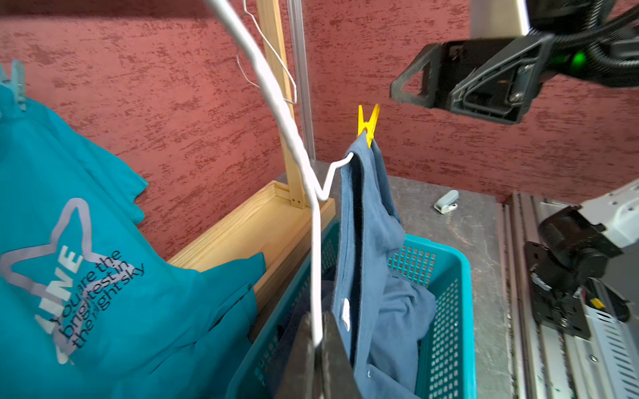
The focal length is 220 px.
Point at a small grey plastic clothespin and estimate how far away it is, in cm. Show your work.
Pixel: (444, 205)
Edge pixels: (438, 211), (458, 195)
Size in pixels = √((458 - 438)² + (211 - 195)²) = 26 px
Actual size ≈ 6.8 cm
Depth = focal length · actual size / size in pixels = 220 · 6.8 / 26 = 57.5 cm
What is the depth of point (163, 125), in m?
0.491
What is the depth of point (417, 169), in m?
0.804
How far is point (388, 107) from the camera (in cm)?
75.0
